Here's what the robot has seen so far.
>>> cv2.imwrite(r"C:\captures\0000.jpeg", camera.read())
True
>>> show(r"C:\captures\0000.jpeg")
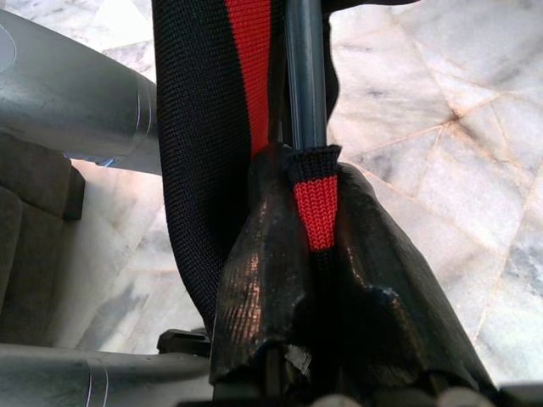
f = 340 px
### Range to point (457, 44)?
864 mm.

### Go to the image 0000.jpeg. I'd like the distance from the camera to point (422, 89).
836 mm.

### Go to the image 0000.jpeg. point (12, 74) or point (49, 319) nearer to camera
Point (12, 74).

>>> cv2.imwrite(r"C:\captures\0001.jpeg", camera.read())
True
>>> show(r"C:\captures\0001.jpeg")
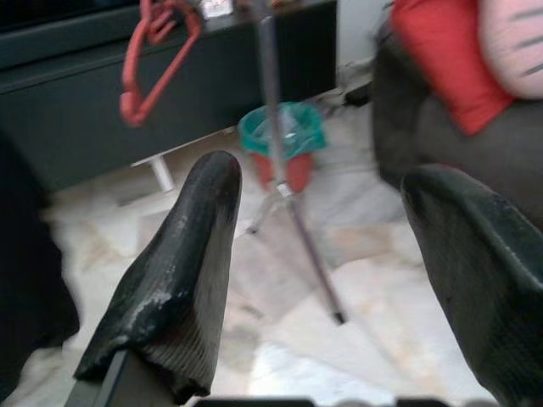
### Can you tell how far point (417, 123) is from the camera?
880 mm.

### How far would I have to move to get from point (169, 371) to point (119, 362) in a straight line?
15 mm.

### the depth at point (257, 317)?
816 mm.

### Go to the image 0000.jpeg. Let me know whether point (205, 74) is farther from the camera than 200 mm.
No.

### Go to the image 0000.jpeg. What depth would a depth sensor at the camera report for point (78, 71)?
254 mm.

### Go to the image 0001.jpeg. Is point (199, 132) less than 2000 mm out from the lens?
Yes.

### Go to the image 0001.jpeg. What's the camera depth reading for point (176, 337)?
68 mm.

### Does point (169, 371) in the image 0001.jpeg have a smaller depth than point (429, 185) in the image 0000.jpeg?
Yes.

